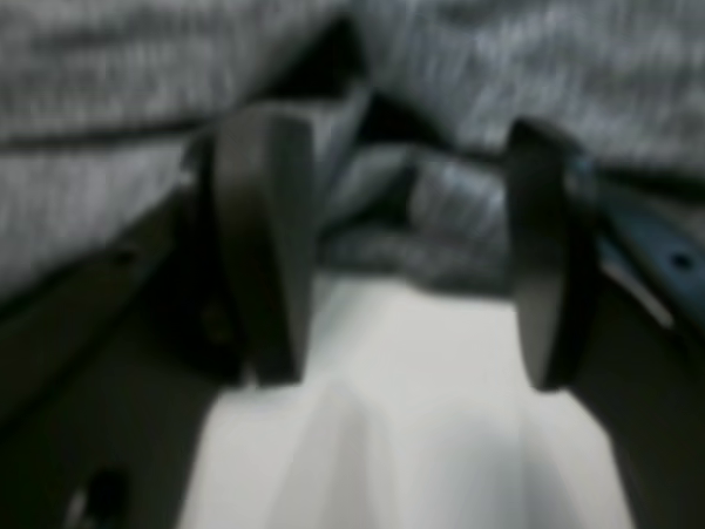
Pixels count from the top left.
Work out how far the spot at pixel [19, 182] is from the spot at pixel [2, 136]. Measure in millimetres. about 16 millimetres
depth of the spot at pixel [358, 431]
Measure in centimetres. about 17 centimetres
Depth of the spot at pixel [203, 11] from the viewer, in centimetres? about 20 centimetres
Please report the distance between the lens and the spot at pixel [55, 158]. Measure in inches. about 7 inches
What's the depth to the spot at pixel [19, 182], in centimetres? about 19 centimetres
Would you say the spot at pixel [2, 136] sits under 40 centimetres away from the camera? yes
